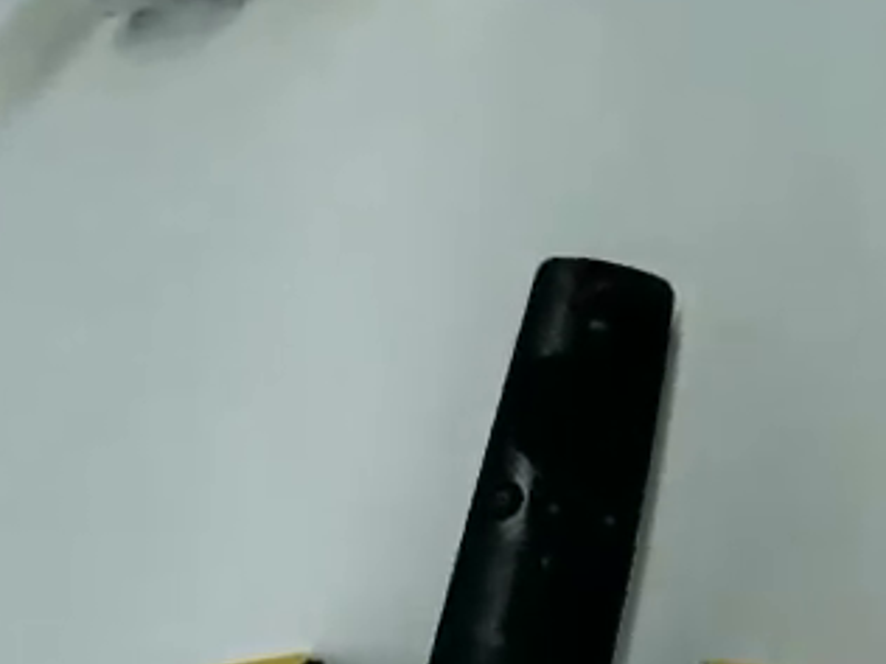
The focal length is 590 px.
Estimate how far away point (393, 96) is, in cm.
20.8
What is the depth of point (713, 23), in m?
0.237
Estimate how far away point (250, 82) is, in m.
0.216
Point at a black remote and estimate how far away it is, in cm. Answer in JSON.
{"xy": [534, 603], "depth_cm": 12.0}
